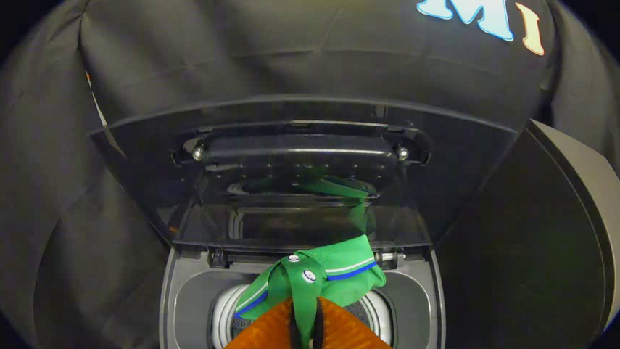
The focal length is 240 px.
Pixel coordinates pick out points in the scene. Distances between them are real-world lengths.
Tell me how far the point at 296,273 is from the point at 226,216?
125 millimetres

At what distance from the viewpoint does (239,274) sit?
0.281 meters

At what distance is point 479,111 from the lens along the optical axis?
66.8 centimetres

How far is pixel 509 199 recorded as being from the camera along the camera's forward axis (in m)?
0.222

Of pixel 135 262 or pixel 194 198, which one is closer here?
pixel 194 198

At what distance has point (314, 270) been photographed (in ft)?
0.506

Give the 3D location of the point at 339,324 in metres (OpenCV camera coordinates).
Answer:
(0.015, 0.086, 0.095)

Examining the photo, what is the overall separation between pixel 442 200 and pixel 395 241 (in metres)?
0.090

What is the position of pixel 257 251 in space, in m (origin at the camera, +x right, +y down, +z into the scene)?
(-0.068, 0.111, 0.286)

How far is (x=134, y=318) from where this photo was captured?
0.459 meters

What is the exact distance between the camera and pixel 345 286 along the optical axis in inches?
6.00

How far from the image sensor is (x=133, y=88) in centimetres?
42.8

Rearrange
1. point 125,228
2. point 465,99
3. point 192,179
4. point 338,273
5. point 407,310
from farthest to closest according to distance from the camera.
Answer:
point 465,99
point 125,228
point 407,310
point 192,179
point 338,273

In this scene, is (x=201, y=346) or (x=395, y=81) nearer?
(x=201, y=346)

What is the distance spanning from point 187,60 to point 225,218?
0.478m

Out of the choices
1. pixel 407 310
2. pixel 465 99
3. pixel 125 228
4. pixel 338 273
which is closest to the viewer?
pixel 338 273

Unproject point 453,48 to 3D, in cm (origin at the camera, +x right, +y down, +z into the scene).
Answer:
(42.3, -45.7, 51.8)

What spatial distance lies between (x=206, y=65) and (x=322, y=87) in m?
0.304

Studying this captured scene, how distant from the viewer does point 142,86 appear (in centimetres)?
44.0

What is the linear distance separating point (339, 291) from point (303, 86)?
0.567 meters

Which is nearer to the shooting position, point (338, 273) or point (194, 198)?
point (338, 273)

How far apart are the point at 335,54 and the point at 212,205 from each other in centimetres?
52.8

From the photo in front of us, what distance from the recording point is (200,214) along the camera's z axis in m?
0.236
